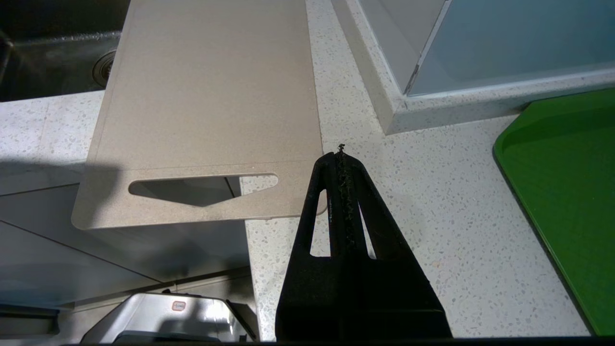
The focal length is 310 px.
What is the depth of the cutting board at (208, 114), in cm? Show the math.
Real span ≈ 24.8 cm
Edge pixels: (99, 114), (317, 114)
Span in the image = 317 − 99 = 218 px
Distance = focal length × real span ÷ span in the image = 310 × 24.8 ÷ 218 = 35.3 cm
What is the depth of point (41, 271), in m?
0.655
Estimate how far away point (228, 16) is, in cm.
42.8
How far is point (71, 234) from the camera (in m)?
0.522
